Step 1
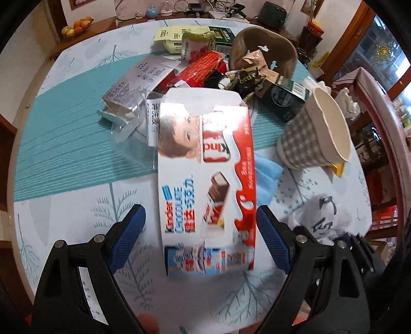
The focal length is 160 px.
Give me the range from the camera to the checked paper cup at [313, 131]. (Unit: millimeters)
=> ~124 mm.
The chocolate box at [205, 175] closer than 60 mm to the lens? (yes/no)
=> No.
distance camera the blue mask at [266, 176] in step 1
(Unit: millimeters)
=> ~155 mm.
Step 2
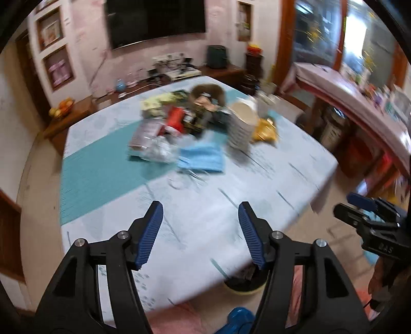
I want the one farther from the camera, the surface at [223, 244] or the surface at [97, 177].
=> The surface at [97, 177].
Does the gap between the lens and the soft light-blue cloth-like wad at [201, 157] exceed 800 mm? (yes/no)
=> No.
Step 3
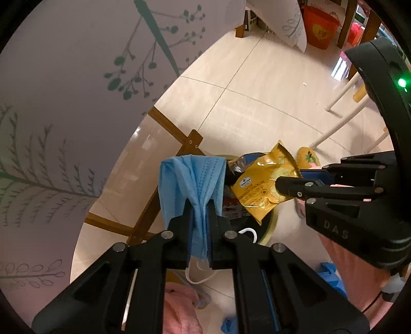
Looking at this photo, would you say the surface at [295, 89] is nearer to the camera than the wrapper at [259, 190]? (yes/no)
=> No.
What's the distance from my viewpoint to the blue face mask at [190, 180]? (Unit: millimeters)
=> ~118 mm.
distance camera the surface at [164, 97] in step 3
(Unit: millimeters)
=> ~796 mm.
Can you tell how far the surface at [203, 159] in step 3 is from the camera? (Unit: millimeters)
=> ~126 mm.
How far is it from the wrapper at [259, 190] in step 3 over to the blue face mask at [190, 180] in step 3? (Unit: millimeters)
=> ~76 mm.
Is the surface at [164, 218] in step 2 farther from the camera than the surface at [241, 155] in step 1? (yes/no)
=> Yes.
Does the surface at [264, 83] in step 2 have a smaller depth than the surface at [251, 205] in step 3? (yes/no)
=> No.
